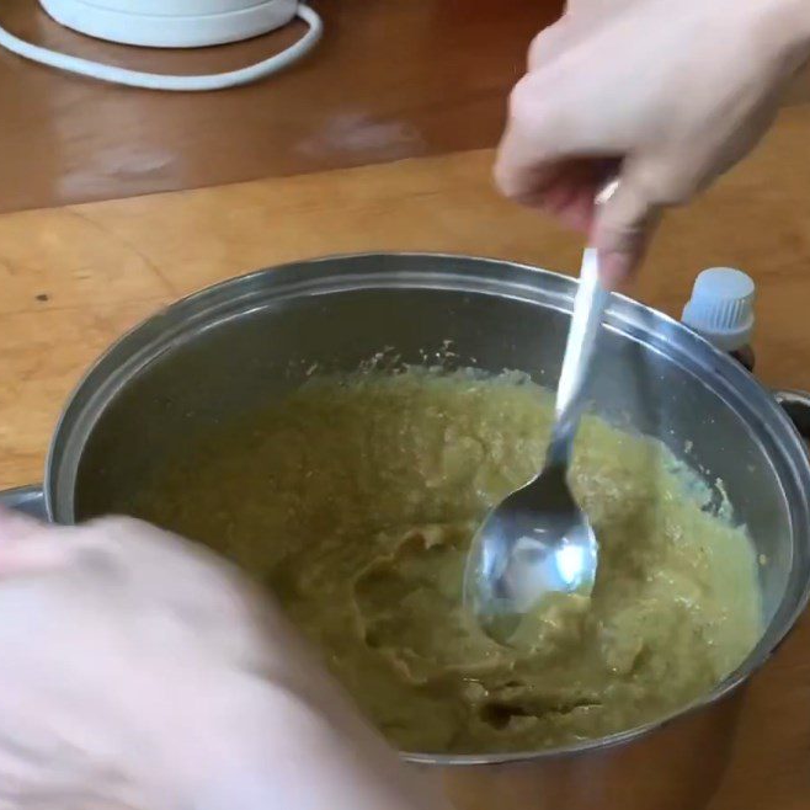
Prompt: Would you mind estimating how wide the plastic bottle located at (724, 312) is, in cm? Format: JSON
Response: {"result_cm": 2.5}

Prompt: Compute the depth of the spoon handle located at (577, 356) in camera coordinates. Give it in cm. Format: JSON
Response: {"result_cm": 66.6}

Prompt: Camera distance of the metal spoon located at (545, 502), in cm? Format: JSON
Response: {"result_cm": 69.5}

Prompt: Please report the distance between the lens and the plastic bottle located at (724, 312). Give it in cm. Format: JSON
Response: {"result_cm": 68.6}

